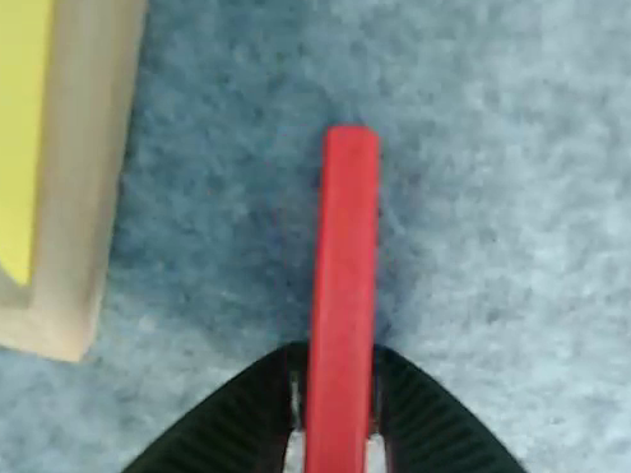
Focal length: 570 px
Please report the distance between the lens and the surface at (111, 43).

About 0.088 m.

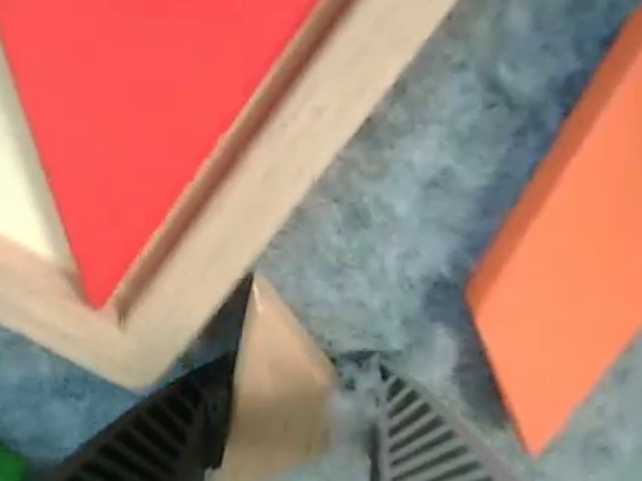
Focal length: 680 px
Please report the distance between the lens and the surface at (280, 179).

About 0.096 m.

